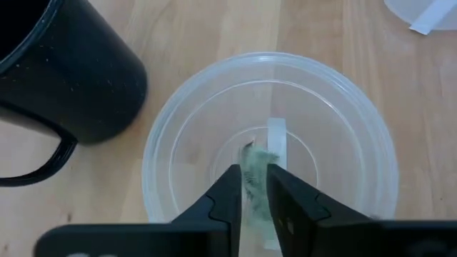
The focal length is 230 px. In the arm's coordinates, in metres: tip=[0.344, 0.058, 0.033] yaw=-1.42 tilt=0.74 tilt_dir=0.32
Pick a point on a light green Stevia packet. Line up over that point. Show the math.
Light green Stevia packet: at (254, 187)
Spot straight below the gripper: (255, 181)
Error right in the picture ≈ 0.000 m
Error up in the picture ≈ -0.003 m
Picture right, in the arm's axes = (cos(yaw), sin(yaw)) = (cos(-1.42), sin(-1.42)) = (0.150, -0.989)
Picture up, in the arm's axes = (-sin(yaw), cos(yaw)) = (0.989, 0.150)
Move = error right * picture right + error up * picture up = 0.000 * (0.150, -0.989) + (-0.003) * (0.989, 0.150) = (-0.003, 0.000) m
Target = tip + move = (0.344, 0.058) + (-0.003, 0.000) = (0.341, 0.058) m
Distance to move = sqrt((-0.003)^2 + 0.000^2) = 0.003 m
Lined up before moving (within 0.02 m)? 0.003 < 0.02, so yes
